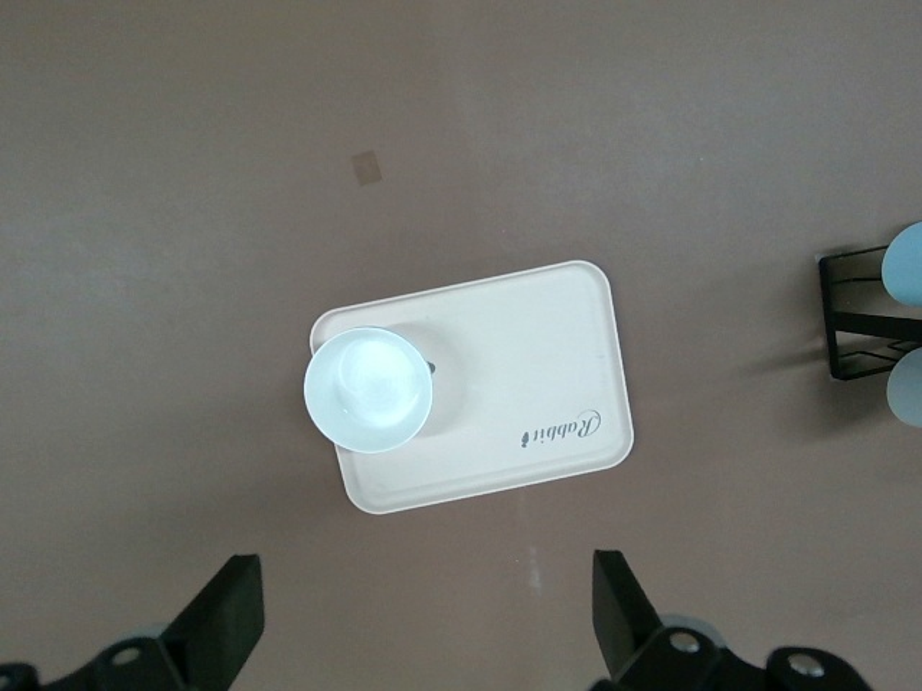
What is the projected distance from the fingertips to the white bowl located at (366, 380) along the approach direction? 0.394 m
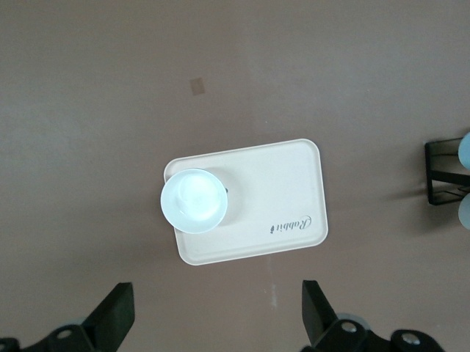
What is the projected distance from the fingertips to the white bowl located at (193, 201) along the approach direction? 0.387 m
